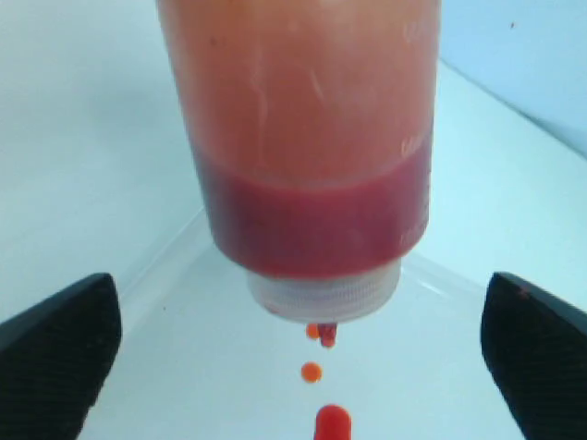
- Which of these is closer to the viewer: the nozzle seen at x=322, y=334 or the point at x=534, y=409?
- Looking at the nozzle seen at x=322, y=334 and the point at x=534, y=409, what sits nearer the lens is the point at x=534, y=409.
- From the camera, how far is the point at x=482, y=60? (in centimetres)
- The z-distance from the camera to the point at x=482, y=60 is 36.3cm.
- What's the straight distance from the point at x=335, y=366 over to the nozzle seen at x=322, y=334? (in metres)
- The actual distance between the point at x=335, y=366 and the nozzle seen at x=322, y=334 is close to 0.019m.
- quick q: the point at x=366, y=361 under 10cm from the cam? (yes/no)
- no
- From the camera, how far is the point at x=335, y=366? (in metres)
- The range from the camera to the point at x=335, y=366 is 0.251m.
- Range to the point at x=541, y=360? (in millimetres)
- From the lens, the point at x=541, y=360 is about 82mm away.
